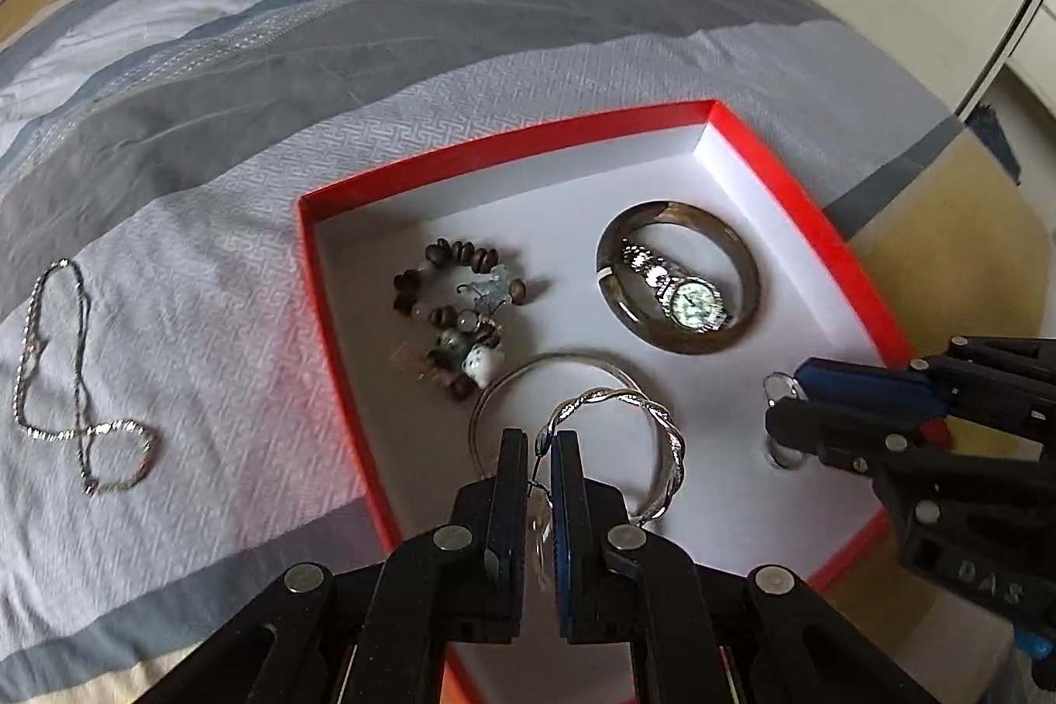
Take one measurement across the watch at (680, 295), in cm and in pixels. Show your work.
Actual span ≈ 4.8 cm
Endpoints: (626, 264), (725, 321)
Apparent span = √((725 - 626)² + (321 - 264)²) = 114 px
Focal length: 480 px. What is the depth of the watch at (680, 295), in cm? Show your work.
Distance = focal length × actual span / apparent span = 480 × 4.8 / 114 = 20.2 cm
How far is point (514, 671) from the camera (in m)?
0.125
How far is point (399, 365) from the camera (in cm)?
16.8
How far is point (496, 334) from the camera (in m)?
0.175
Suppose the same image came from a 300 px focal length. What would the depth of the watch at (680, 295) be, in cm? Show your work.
Distance = focal length × actual span / apparent span = 300 × 4.8 / 114 = 12.6 cm
